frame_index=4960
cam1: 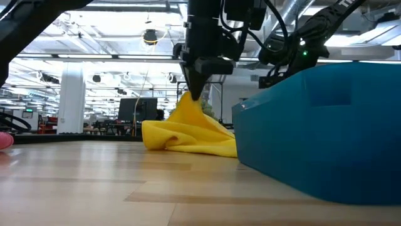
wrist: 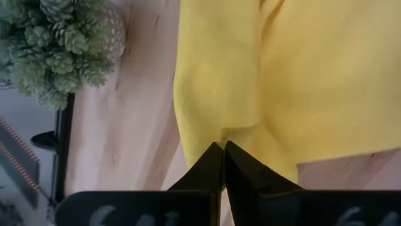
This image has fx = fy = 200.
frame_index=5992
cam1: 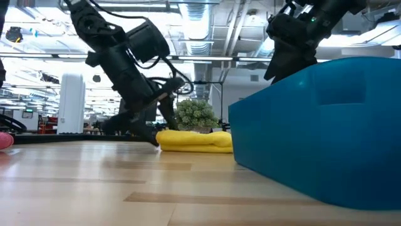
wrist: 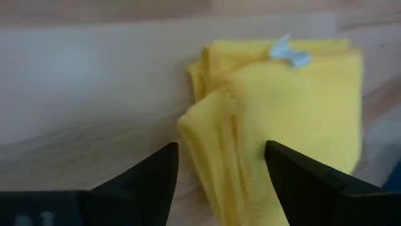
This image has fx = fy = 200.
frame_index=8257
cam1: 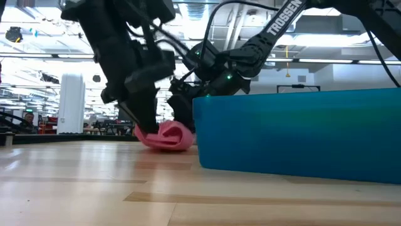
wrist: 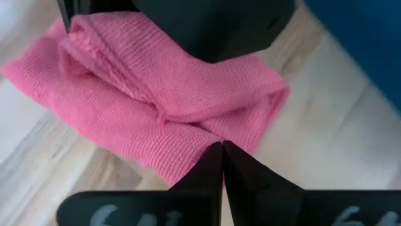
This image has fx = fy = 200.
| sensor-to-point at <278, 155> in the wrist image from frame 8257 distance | 13 centimetres |
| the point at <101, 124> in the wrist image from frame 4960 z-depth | 33 centimetres |
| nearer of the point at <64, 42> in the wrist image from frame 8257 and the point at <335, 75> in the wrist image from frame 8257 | the point at <64, 42> in the wrist image from frame 8257 |
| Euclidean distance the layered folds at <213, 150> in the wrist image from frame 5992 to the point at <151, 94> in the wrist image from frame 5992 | 4 centimetres |
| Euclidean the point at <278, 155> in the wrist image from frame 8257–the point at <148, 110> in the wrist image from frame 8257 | 9 centimetres |
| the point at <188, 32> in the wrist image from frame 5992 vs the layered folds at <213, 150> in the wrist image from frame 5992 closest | the layered folds at <213, 150> in the wrist image from frame 5992 |
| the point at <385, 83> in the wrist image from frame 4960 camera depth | 15 centimetres |
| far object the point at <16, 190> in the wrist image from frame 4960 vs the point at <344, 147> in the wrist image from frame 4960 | the point at <16, 190> in the wrist image from frame 4960 |
